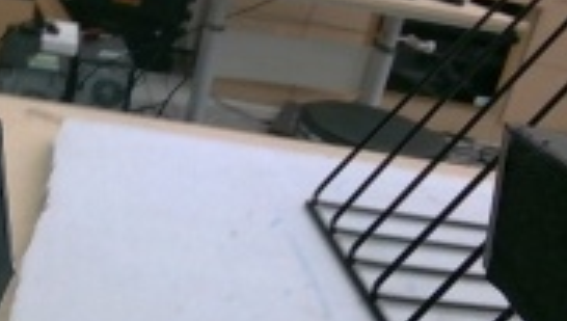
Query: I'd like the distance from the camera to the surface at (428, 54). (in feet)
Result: 9.9
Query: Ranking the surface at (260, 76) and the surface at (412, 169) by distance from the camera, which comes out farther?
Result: surface at (260, 76)
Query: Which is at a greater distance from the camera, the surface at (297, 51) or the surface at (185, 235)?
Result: surface at (297, 51)
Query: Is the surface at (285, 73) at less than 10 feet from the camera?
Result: yes
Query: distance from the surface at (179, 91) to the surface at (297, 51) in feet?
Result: 2.6
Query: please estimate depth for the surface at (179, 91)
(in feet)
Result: 8.9
